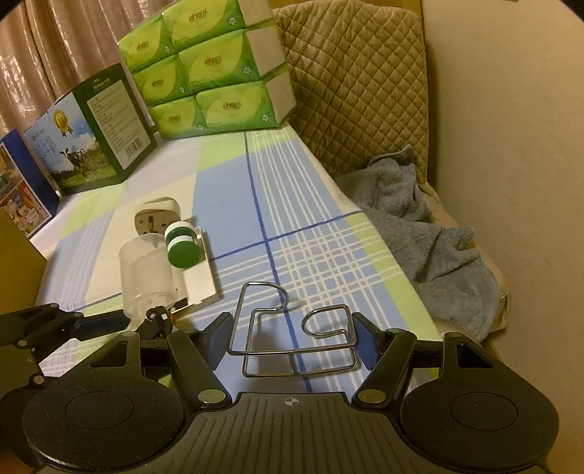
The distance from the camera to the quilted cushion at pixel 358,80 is 511 mm.
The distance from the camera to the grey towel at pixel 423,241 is 483 mm.
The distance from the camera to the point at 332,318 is 183 mm.
